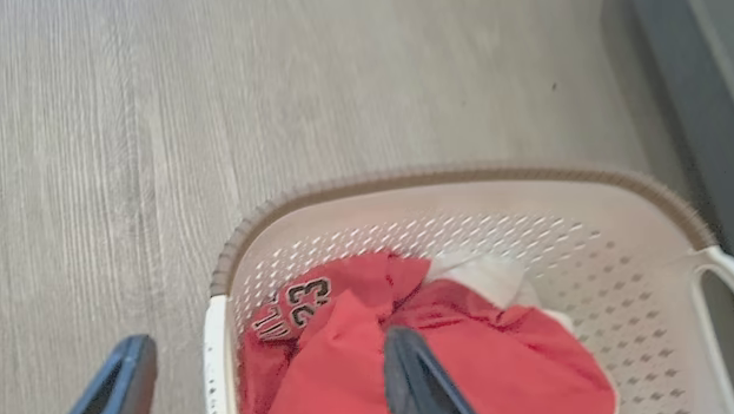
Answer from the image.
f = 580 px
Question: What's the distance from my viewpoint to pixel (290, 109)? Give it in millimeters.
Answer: 525

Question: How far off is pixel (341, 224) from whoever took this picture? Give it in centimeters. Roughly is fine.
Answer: 36

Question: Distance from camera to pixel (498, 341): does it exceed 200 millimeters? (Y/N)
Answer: Y

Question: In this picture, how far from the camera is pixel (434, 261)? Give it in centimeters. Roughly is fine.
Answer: 42

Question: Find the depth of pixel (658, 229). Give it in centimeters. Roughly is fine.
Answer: 37

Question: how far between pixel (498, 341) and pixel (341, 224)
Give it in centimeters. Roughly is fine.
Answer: 14

